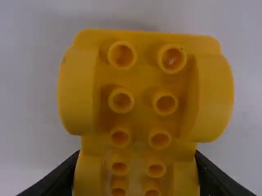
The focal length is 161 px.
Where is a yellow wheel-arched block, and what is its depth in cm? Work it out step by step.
Pixel: (141, 81)
Edge pixels: (59, 112), (231, 112)
Apparent size = 231 − 59 = 172 px
True size ≈ 6.2 cm
Depth = focal length × true size ÷ apparent size = 161 × 6.2 ÷ 172 = 5.8 cm
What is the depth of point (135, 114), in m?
0.07
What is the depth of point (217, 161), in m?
0.11
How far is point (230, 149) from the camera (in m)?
0.11
